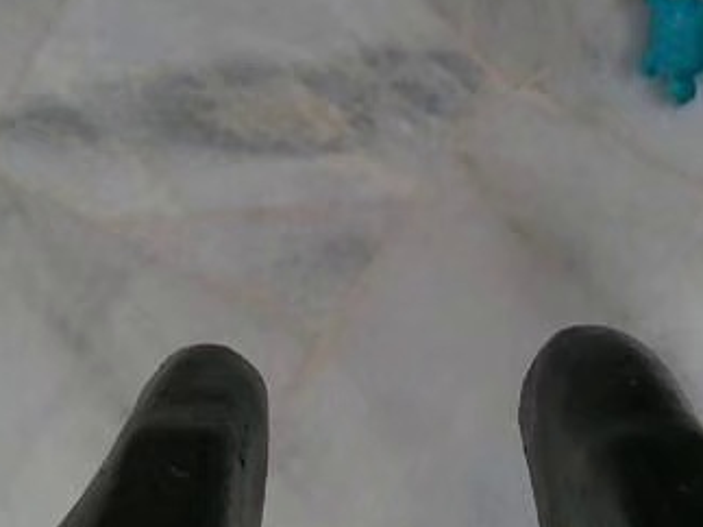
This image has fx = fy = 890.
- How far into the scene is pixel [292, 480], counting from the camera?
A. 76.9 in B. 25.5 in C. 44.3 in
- B. 25.5 in
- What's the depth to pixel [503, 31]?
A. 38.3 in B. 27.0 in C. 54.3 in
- B. 27.0 in
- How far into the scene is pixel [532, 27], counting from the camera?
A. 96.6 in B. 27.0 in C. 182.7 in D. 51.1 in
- B. 27.0 in
